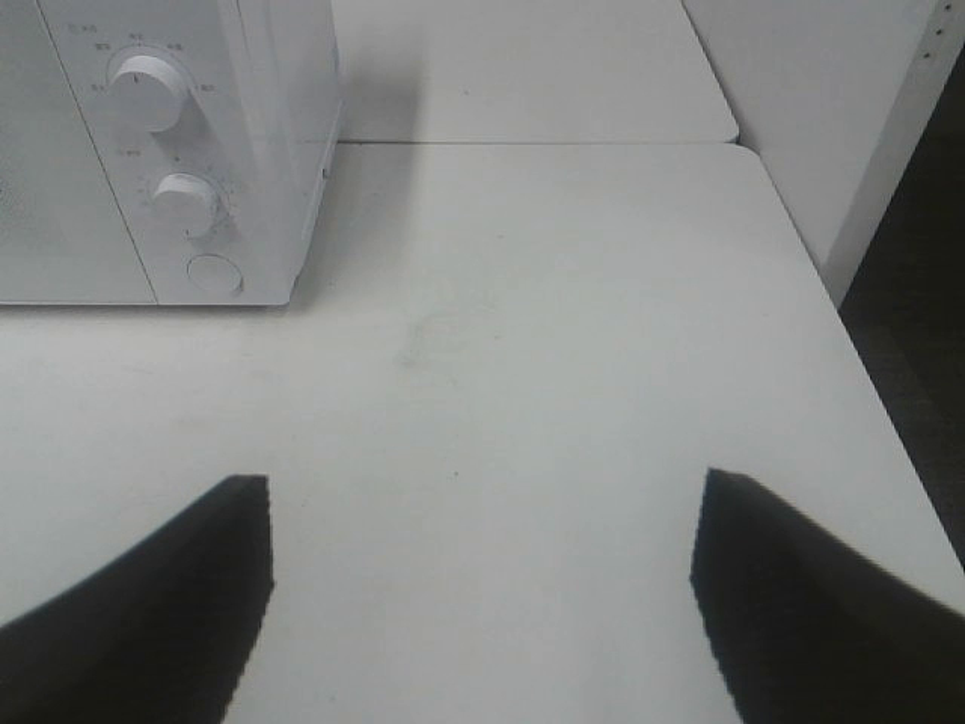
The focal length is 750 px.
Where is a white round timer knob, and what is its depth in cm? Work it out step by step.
Position in the image: (148, 89)
Endpoints: (133, 122), (164, 60)
Apparent size = √((164 − 133)² + (122 − 60)²) = 69 px
Actual size ≈ 3.8 cm
Depth = focal length × actual size / apparent size = 750 × 3.8 / 69 = 41.3 cm
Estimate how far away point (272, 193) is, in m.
0.490
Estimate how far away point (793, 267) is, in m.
0.605
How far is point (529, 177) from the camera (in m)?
0.688
